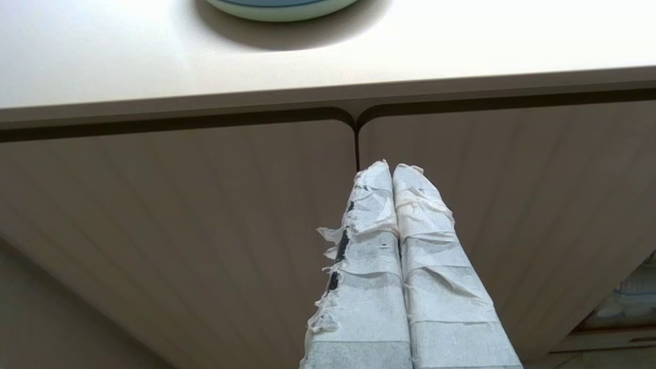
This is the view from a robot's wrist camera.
depth check: the spot at (254,335) vs the spot at (493,113), which is farther
Use a full sentence. In this photo, of the spot at (254,335) and the spot at (493,113), the more distant one is the spot at (254,335).
Okay, the spot at (551,317) versus the spot at (336,62): which one's closer to the camera? Use a full sentence. Of the spot at (551,317) and the spot at (336,62), the shallower in depth is the spot at (336,62).
Give me the depth of the spot at (111,185). Use a full sentence. The depth of the spot at (111,185) is 48.1 centimetres.
Kindly provide the distance between the spot at (262,226) and the spot at (551,317). Use a full sentence. distance from the spot at (262,226) to the spot at (551,317) is roughly 60.2 centimetres
Estimate the distance that separates the spot at (111,185) and the spot at (254,335). Use a full sentence. The distance of the spot at (111,185) from the spot at (254,335) is about 48.8 centimetres.
I wonder if the spot at (262,226) is further away from the camera than the spot at (0,248). no
